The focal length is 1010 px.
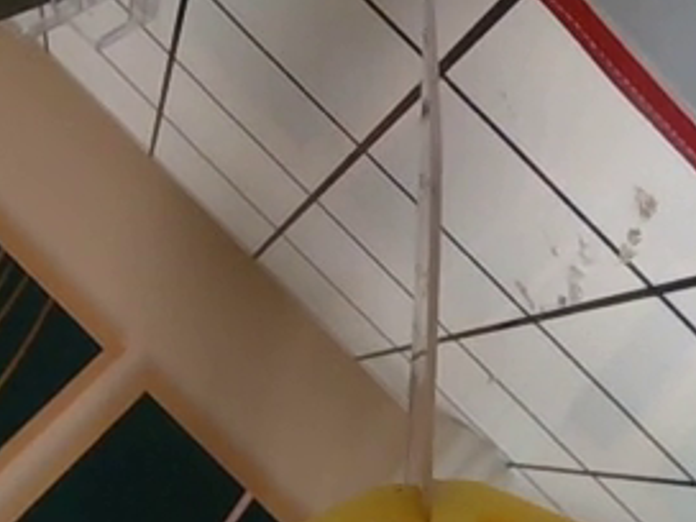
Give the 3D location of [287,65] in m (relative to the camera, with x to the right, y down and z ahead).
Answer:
(-0.024, -0.079, 0.404)

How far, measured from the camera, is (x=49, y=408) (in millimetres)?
740

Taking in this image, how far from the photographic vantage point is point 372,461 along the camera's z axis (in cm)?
78.4

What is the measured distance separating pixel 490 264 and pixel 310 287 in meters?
0.262

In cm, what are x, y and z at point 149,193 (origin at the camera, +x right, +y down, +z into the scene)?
(-14.6, -5.1, 75.6)

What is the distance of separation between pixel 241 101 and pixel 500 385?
0.194 meters

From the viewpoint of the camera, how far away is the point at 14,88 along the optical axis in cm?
75.8

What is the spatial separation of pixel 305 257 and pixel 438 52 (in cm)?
31.0

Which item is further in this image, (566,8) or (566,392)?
(566,392)

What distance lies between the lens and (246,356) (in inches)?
30.38

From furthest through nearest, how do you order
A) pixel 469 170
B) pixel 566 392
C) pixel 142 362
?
1. pixel 142 362
2. pixel 566 392
3. pixel 469 170

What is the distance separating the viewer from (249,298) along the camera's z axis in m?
0.773

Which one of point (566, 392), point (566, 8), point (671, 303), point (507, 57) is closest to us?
point (566, 8)

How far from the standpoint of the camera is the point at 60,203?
29.75 inches

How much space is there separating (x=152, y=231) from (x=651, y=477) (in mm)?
432

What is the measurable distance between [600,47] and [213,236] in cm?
53.6

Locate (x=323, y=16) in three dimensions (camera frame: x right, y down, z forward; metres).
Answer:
(-0.008, -0.086, 0.349)

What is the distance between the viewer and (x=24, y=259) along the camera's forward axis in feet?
2.451

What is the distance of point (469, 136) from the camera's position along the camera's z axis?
13.30 inches

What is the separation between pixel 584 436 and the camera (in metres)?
0.489

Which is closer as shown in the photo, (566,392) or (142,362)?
(566,392)

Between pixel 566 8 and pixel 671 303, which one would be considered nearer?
pixel 566 8

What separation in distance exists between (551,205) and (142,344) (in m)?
0.483
